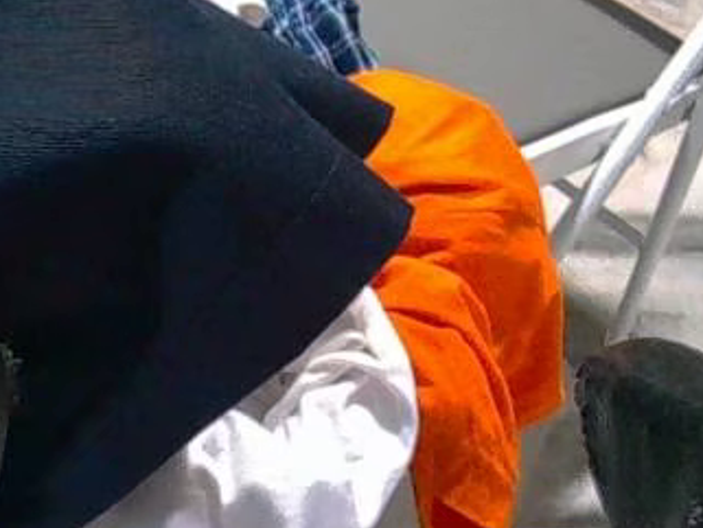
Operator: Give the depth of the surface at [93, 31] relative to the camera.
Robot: 14.2 cm
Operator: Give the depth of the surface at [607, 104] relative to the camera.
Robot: 71.4 cm
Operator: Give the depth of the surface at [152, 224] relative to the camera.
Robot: 14.0 cm
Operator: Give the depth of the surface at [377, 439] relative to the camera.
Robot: 25.6 cm
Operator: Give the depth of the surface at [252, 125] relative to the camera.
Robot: 14.6 cm
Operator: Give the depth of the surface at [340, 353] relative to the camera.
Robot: 24.5 cm
